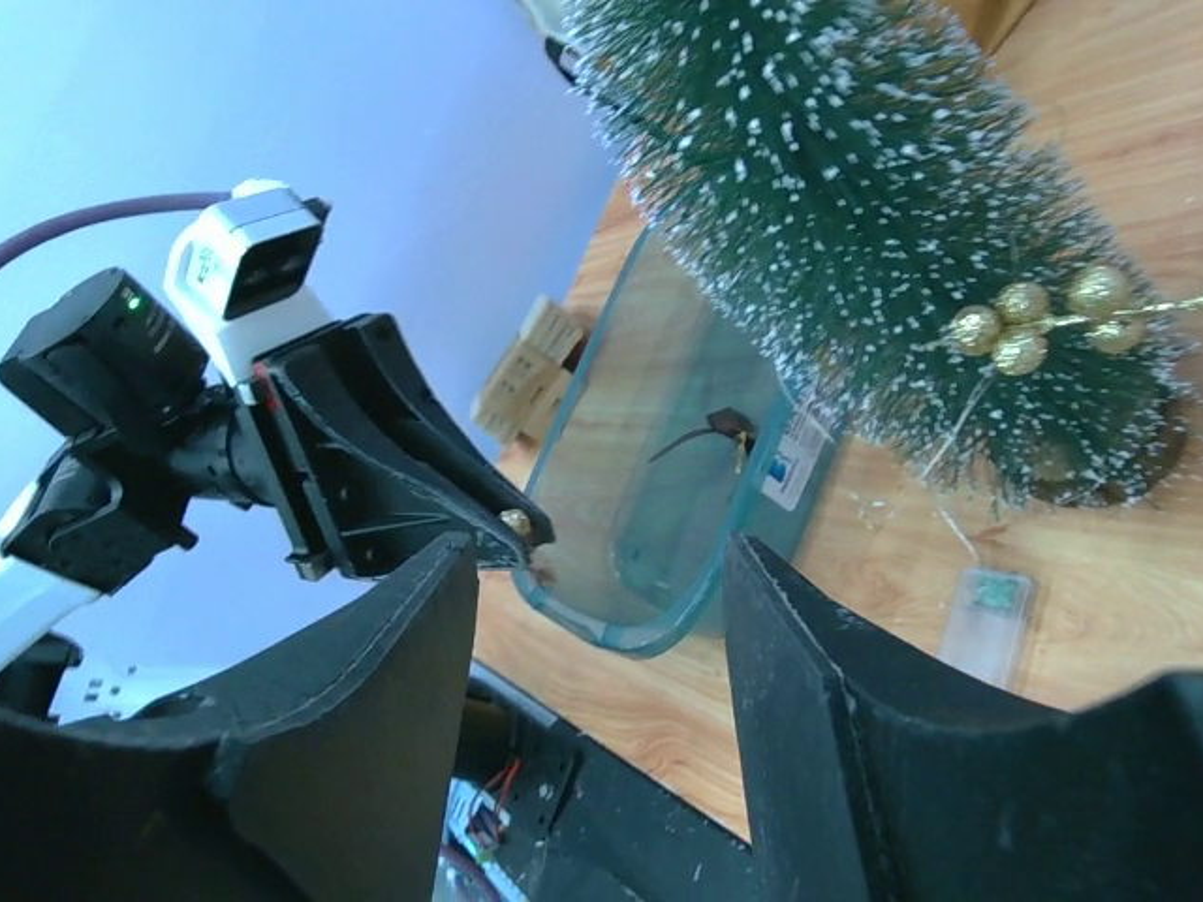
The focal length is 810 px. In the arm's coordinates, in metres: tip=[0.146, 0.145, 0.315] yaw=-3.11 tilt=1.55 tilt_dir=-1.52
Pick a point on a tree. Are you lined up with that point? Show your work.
Tree: at (867, 220)
Spot straight below the gripper: (1185, 823)
Error right in the image ≈ 0.051 m (measured in the arm's xy plane; from this camera angle, the point appears left of the landing spot)
Error up in the image ≈ 0.096 m
Image right, in the arm's axes = (cos(yaw), sin(yaw)) = (cos(-3.11), sin(-3.11)) = (-1.000, -0.032)
Image up, in the arm's axes = (-sin(yaw), cos(yaw)) = (0.032, -1.000)
Move = error right × image right + error up × image up = 0.051 × (-1.000, -0.032) + 0.096 × (0.032, -1.000) = (-0.048, -0.098) m
New position = tip + move = (0.146, 0.145) + (-0.048, -0.098) = (0.098, 0.047) m
Distance to move = √((-0.048)² + (-0.098)²) = 0.109 m
Lined up (within 0.02 m)? 0.109 ≥ 0.02, so no
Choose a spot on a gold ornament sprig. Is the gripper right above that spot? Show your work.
Gold ornament sprig: at (995, 329)
Spot straight below the gripper: (1185, 823)
Error right in the image ≈ 0.055 m (measured in the arm's xy plane; from this camera angle, the point appears left of the landing spot)
Error up in the image ≈ 0.093 m
Image right, in the arm's axes = (cos(yaw), sin(yaw)) = (cos(-3.11), sin(-3.11)) = (-1.000, -0.032)
Image up, in the arm's axes = (-sin(yaw), cos(yaw)) = (0.032, -1.000)
Move = error right × image right + error up × image up = 0.055 × (-1.000, -0.032) + 0.093 × (0.032, -1.000) = (-0.052, -0.095) m
New position = tip + move = (0.146, 0.145) + (-0.052, -0.095) = (0.094, 0.050) m
Distance to move = √((-0.052)² + (-0.095)²) = 0.108 m
Lined up (within 0.02 m)? 0.108 ≥ 0.02, so no
